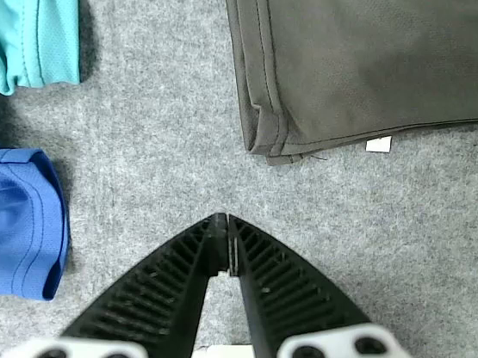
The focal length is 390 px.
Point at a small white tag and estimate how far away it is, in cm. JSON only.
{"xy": [381, 144], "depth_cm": 22.8}
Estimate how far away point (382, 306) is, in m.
0.244
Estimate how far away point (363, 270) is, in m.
0.241
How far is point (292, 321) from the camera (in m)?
0.085
